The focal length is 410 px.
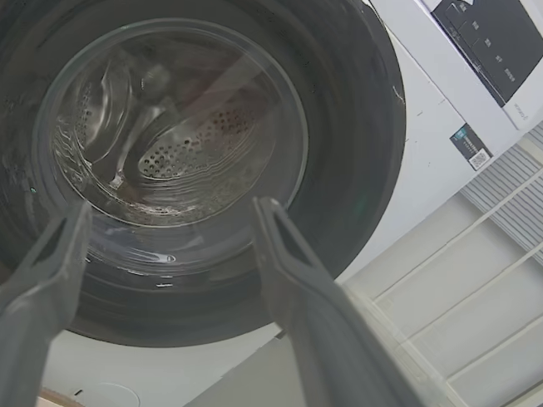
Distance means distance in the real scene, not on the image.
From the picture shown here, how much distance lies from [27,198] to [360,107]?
1.218 ft

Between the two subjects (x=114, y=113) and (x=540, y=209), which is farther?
(x=540, y=209)

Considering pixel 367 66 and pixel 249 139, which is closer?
pixel 367 66

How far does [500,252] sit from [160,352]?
1603 millimetres

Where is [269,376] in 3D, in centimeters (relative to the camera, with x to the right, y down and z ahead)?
(-1.2, 51.7, 126.7)

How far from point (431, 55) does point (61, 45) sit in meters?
0.379

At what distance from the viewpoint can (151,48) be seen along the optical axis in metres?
0.406

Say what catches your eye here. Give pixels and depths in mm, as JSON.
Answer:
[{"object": "white metal rack", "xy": [521, 297], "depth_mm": 1789}]

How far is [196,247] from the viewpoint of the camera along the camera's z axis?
0.545m

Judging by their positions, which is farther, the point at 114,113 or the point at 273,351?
the point at 273,351

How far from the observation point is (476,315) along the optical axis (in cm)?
184.6

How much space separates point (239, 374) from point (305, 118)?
2.990 feet

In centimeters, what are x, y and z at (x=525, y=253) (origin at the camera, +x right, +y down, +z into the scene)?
(94.6, 18.8, 177.9)

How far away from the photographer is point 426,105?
0.495 meters

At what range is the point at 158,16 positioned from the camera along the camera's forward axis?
0.365 meters

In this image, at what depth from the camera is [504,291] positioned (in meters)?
1.812

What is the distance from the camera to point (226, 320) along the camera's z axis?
1.747 ft

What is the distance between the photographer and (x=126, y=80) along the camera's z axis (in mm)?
427
